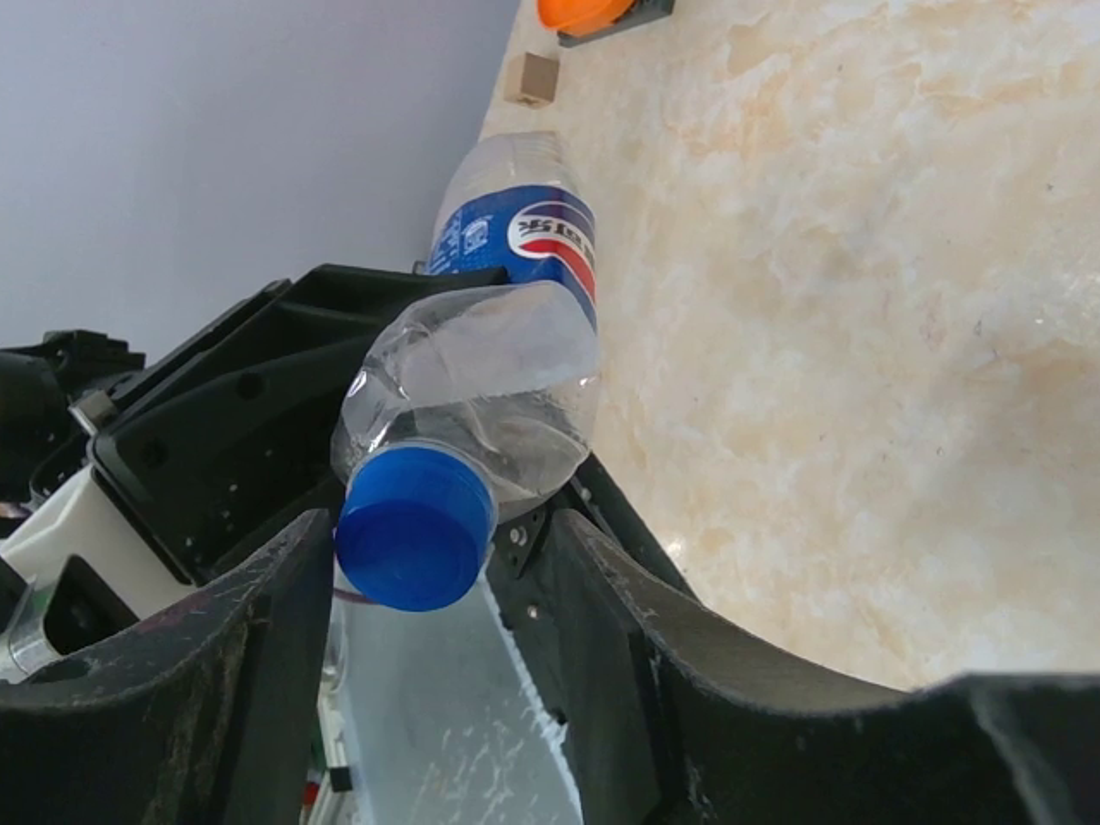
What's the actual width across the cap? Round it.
3 cm wide.
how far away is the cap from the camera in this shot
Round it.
That's 13 cm.
